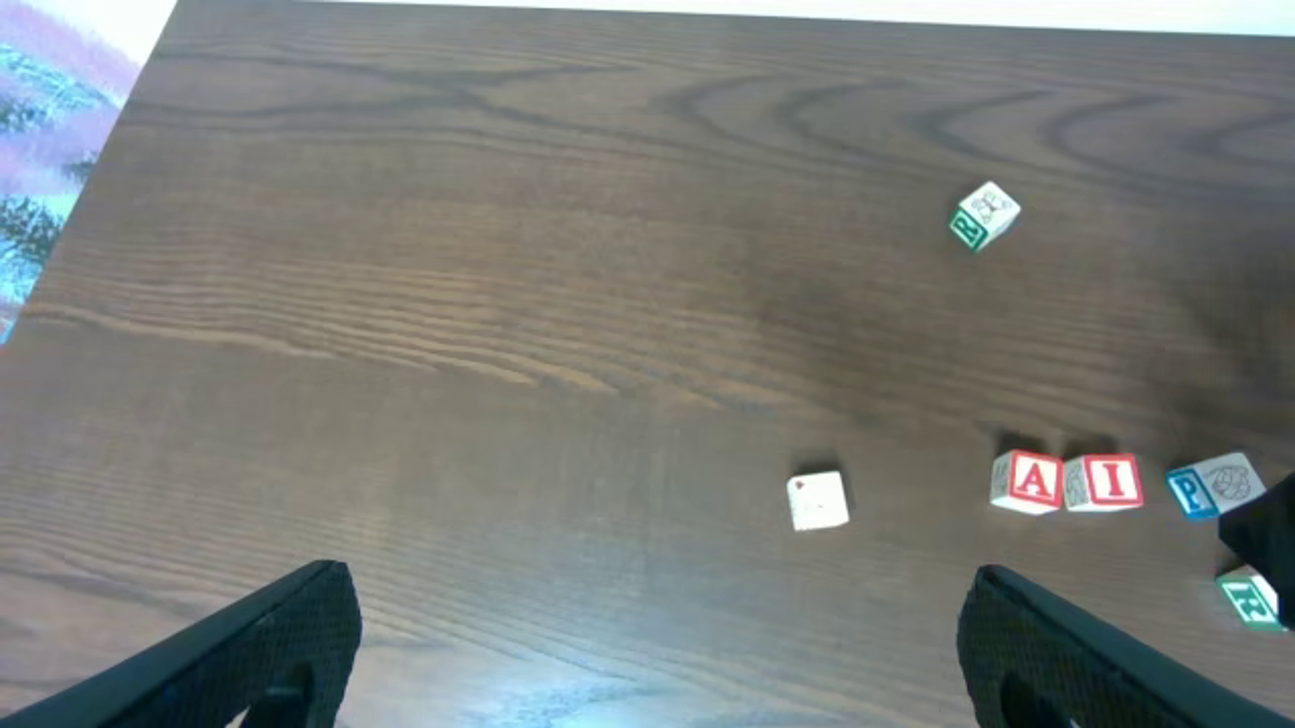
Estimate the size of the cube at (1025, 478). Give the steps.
Physical span ≈ 3.7 cm
Endpoints: (1025, 451), (1025, 512)
Apparent span = 512 - 451 = 61 px
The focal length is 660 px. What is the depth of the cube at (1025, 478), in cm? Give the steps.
Distance = focal length × physical span / apparent span = 660 × 3.7 / 61 = 40.0 cm
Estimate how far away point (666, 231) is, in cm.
50.5
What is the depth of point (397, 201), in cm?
54.0
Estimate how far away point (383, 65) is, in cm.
59.1
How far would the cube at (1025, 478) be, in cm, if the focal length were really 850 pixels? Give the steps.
Distance = focal length × physical span / apparent span = 850 × 3.7 / 61 = 51.6 cm
